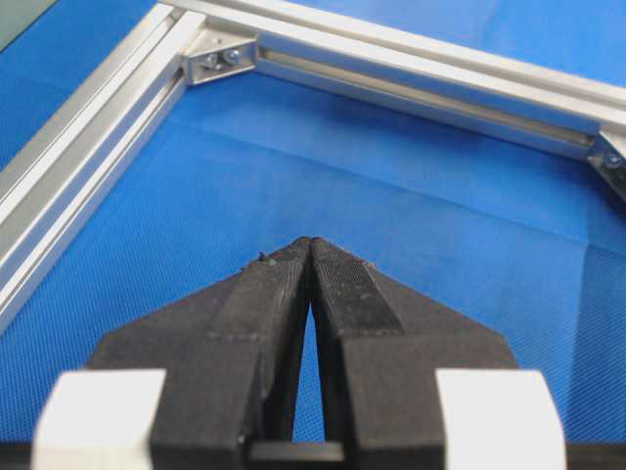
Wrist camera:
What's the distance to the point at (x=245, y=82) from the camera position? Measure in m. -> About 0.340 m
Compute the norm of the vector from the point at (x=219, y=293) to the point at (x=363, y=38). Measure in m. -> About 0.257 m
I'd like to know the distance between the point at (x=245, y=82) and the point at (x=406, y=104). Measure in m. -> About 0.088 m
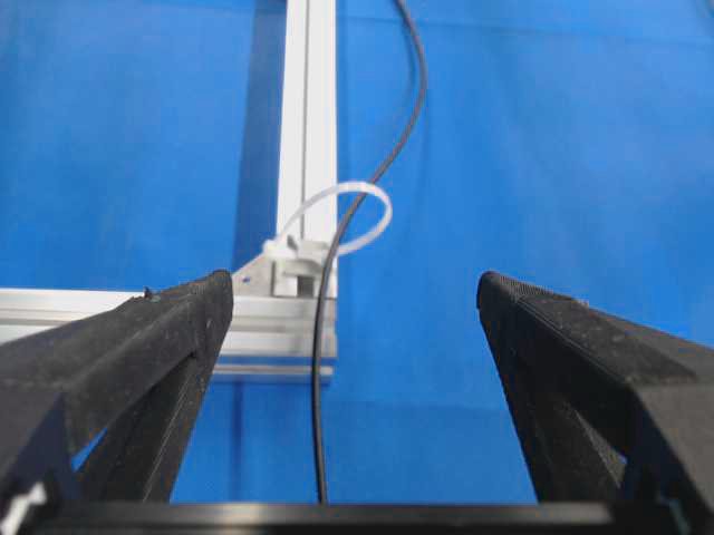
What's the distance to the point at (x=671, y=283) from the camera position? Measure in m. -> About 0.385 m
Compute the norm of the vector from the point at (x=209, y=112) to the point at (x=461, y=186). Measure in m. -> About 0.155 m
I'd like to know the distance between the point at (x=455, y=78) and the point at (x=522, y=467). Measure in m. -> About 0.260 m
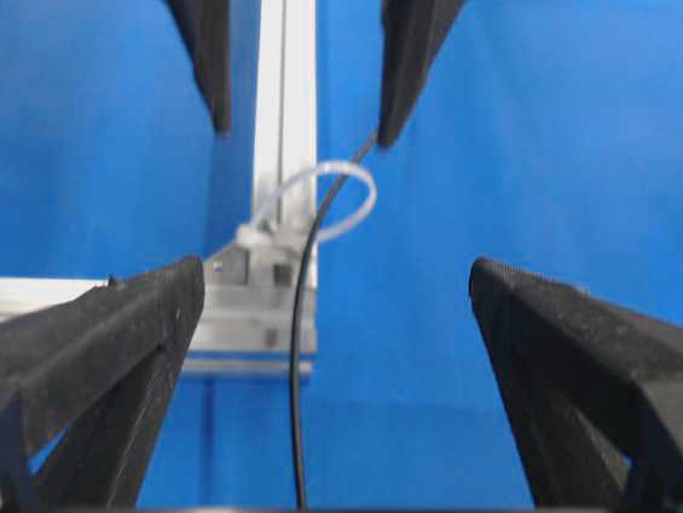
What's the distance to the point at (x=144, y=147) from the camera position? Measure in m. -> About 0.390 m
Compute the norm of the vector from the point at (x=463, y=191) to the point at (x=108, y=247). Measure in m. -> About 0.180 m
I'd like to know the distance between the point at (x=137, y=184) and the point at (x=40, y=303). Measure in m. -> About 0.092 m
